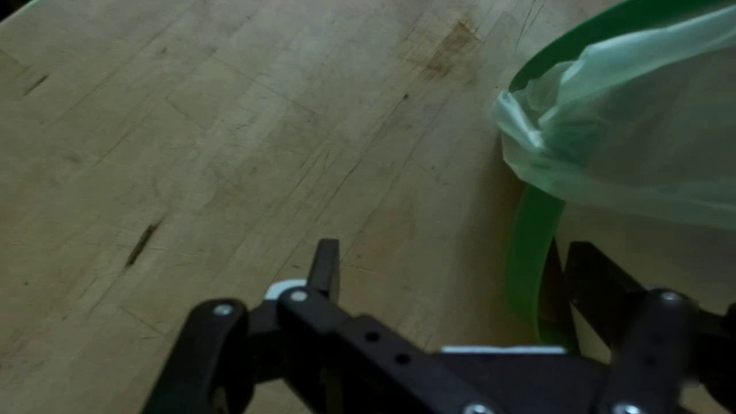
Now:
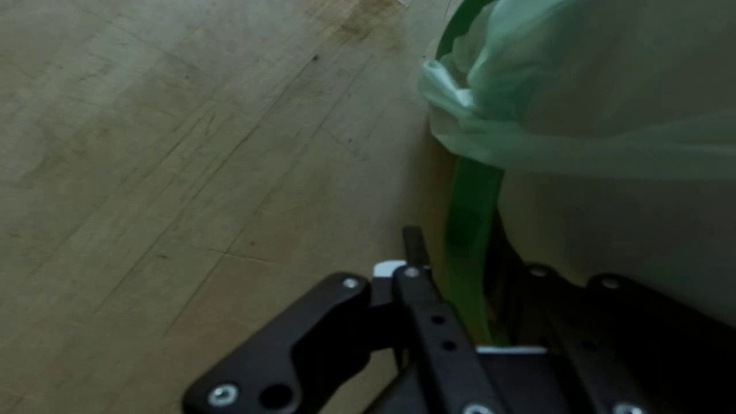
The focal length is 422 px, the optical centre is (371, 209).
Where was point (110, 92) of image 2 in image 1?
[256, 137]
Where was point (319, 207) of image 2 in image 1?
[409, 225]
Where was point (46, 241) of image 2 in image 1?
[220, 254]
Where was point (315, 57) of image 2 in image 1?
[405, 96]
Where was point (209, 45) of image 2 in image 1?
[324, 93]
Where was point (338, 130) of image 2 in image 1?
[424, 159]
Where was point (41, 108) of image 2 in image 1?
[212, 154]
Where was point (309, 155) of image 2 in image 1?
[401, 182]
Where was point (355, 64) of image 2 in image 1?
[438, 99]
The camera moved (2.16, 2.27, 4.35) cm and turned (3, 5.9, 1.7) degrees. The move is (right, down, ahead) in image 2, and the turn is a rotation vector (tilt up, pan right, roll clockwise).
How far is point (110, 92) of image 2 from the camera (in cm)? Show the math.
Match in image 1: (256, 137)
Lens distortion: small
With the camera's turn undone = (256, 137) rotated by (-3, -5.9, -1.7) degrees = (207, 162)
Shift in x = 207 - 110 = 97 px
Pixels from centre = 207 - 371 = -164 px
Depth = (focal length × move right - pixels from centre × move ahead) / shift = (422 × 2.16 - (-164) × 4.35) / 97 = (911.52 - (-713.4)) / 97 = 1624.92 / 97 = 16.8 cm
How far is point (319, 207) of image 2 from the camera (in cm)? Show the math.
Match in image 1: (409, 225)
Lens distortion: small
With the camera's turn undone = (409, 225) rotated by (-3, -5.9, -1.7) degrees = (366, 247)
Shift in x = 366 - 319 = 47 px
Pixels from centre = 366 - 371 = -5 px
Depth = (focal length × move right - pixels from centre × move ahead) / shift = (422 × 2.16 - (-5) × 4.35) / 47 = (911.52 - (-21.75)) / 47 = 933.27 / 47 = 19.9 cm
